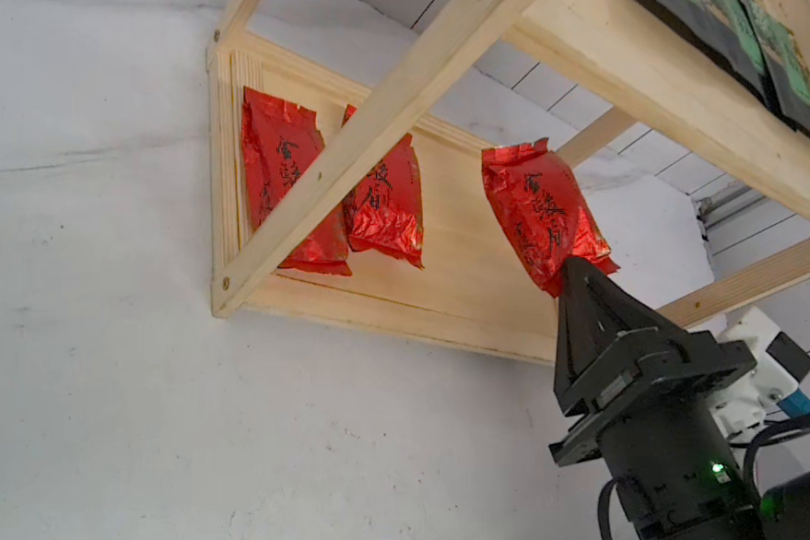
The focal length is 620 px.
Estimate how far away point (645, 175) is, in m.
0.75
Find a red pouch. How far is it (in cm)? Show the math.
Position in the image: (538, 205)
Edge pixels: (505, 233), (581, 195)
Apparent span = √((581 − 505)² + (233 − 195)²) = 85 px
True span ≈ 5.0 cm
Depth = focal length × true span ÷ apparent span = 620 × 5.0 ÷ 85 = 36.5 cm
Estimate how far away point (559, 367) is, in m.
0.32
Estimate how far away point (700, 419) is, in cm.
28.2
